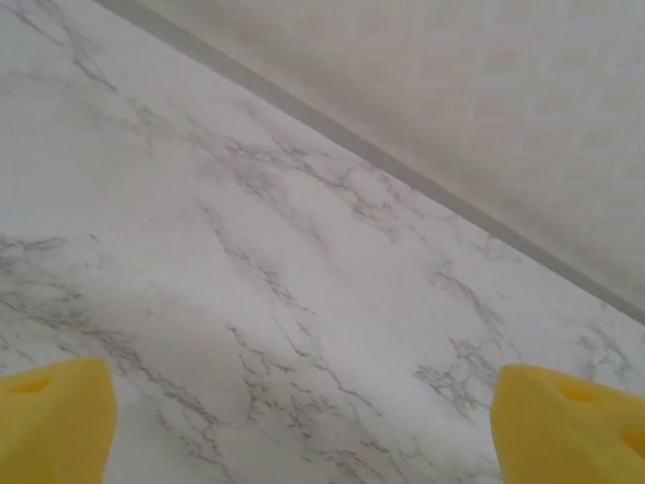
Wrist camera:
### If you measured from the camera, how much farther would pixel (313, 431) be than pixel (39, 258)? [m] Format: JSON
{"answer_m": 0.064}

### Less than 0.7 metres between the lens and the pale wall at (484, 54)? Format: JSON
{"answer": true}

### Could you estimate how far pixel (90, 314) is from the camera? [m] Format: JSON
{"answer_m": 0.277}

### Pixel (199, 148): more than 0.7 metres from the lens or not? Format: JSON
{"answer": false}

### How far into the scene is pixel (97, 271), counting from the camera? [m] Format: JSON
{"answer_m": 0.287}

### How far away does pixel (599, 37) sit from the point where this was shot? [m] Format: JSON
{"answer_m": 0.384}

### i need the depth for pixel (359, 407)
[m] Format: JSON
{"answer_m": 0.363}

